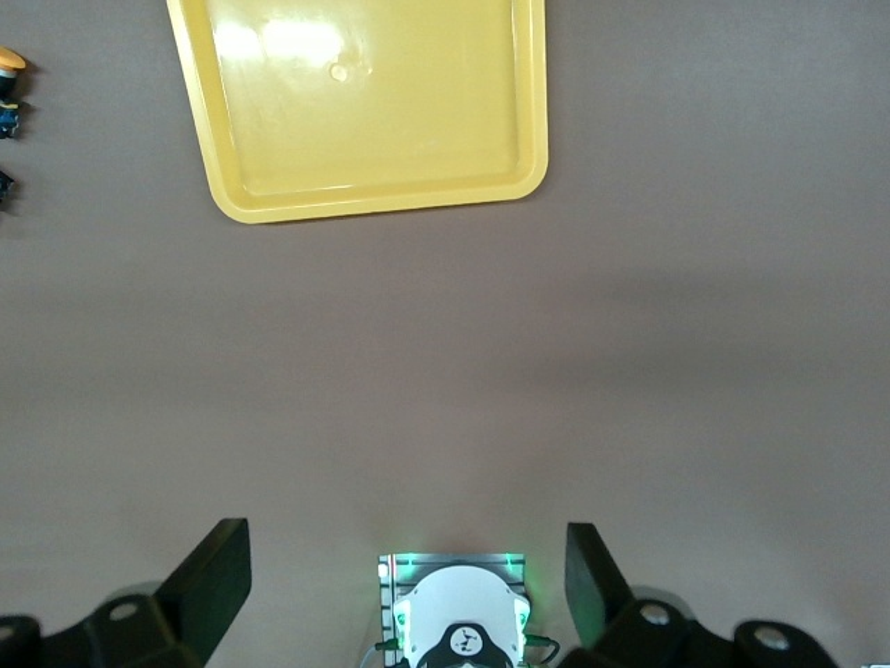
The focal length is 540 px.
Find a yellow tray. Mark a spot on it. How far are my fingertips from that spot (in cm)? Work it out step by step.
Where the fingertips would meet: pixel (413, 532), depth ≈ 16.4 cm
Yellow tray: pixel (369, 106), depth ≈ 53.0 cm
Forward = object depth - fingertip depth = 53.0 - 16.4 = 36.6 cm
Right of the fingertips ≈ -6.8 cm
Down from the fingertips ≈ -28.7 cm
Distance = √(forward² + right² + down²) = √(36.6² + (-6.8)² + (-28.7)²) = 47.0 cm
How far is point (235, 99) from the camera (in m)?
0.525
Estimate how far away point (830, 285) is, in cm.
60.1
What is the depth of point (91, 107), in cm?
52.7
